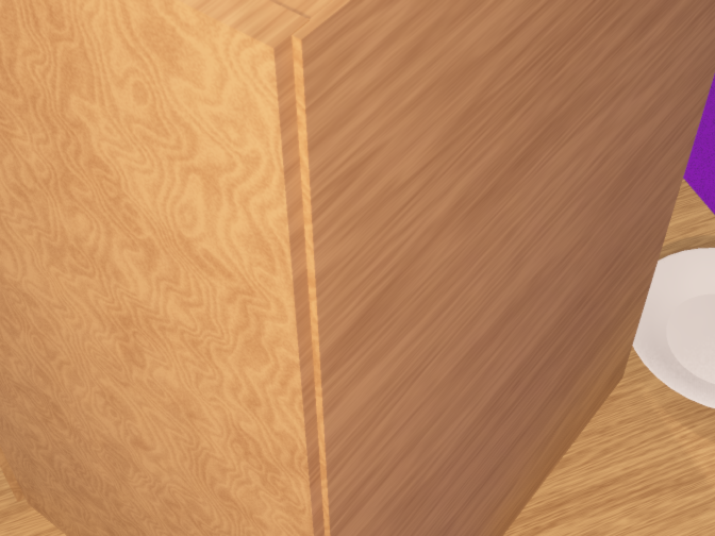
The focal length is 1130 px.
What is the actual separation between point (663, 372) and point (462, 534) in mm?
291

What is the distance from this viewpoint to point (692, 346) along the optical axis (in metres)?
1.021

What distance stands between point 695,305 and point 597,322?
27.5 centimetres

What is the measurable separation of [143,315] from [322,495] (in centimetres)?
11.8

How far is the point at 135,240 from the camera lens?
45.7 cm

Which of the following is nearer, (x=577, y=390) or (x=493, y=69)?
(x=493, y=69)

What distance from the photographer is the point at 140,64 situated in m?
0.367

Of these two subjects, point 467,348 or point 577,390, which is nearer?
point 467,348

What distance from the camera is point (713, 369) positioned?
100.5 cm

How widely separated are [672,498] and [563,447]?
0.096 meters

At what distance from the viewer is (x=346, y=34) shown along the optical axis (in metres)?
0.337

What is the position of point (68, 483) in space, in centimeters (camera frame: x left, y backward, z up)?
(20.3, -79.3, -15.2)

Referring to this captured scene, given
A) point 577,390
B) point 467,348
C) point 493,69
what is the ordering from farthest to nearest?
point 577,390, point 467,348, point 493,69

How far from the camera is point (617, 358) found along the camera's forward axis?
94.2 cm

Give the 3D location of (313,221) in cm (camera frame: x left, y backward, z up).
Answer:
(1.5, -37.8, 1.5)

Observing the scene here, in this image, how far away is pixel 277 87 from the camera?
32.7cm

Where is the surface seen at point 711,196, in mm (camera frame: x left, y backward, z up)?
(-661, -2146, 134)

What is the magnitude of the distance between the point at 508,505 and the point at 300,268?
523 mm

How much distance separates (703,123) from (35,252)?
6.381ft

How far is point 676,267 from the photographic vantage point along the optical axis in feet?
3.480

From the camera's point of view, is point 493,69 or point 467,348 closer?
point 493,69

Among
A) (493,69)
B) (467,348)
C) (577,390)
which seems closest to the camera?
(493,69)

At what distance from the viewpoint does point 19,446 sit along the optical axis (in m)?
0.816
